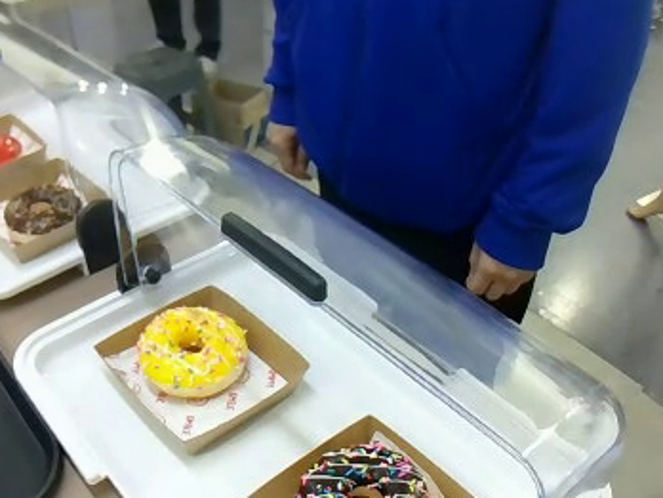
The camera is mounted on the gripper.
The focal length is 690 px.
Question: How much is the width of the donut at (193, 350)?
Answer: 9.1 cm

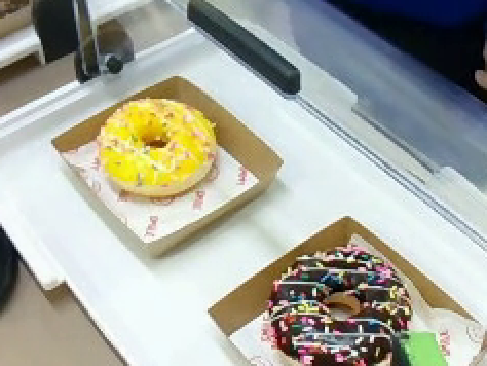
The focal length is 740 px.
Question: How much is the width of the yellow donut?
Answer: 9.2 cm

